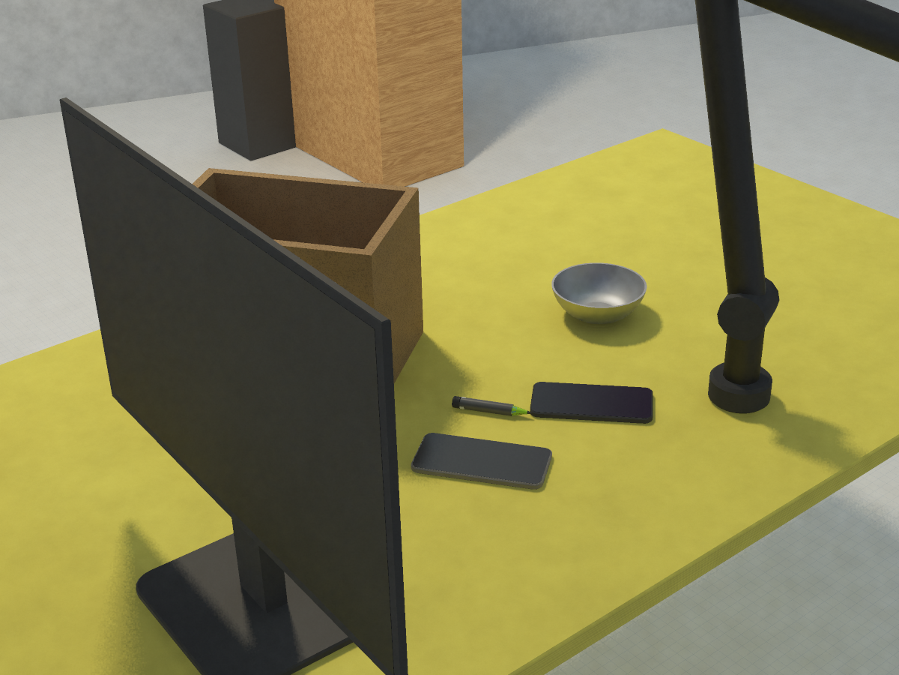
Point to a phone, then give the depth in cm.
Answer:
[482,460], 158.3 cm

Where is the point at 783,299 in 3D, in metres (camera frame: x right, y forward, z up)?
(0.483, 1.923, 0.055)

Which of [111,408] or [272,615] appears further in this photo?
[111,408]

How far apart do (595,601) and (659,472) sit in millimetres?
242

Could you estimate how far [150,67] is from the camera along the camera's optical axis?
188.49 inches

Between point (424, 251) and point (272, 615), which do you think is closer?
point (272, 615)

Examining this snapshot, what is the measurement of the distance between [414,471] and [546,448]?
6.38 inches

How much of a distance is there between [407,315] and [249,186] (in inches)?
11.03

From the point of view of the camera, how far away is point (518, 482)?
154.6cm

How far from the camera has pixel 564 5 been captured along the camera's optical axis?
17.172ft

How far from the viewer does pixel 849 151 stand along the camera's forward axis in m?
4.30

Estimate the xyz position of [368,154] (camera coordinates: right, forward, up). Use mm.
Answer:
(-247, 4073, 562)

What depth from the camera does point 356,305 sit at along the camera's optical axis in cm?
96.0

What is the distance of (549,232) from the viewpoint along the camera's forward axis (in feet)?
6.97

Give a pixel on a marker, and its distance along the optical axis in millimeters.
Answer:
[488,406], 1677 millimeters

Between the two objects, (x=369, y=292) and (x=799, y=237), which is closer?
(x=369, y=292)

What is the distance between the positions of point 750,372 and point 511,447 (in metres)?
0.32

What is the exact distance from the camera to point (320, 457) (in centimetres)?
109.8

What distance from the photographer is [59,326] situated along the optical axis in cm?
342.1
